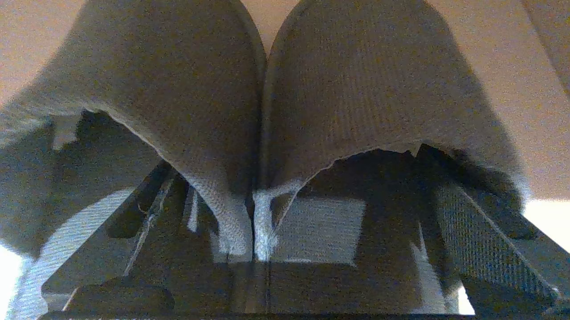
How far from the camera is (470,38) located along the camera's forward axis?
18.5 centimetres

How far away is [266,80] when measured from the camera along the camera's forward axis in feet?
0.504

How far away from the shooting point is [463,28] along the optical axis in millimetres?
189
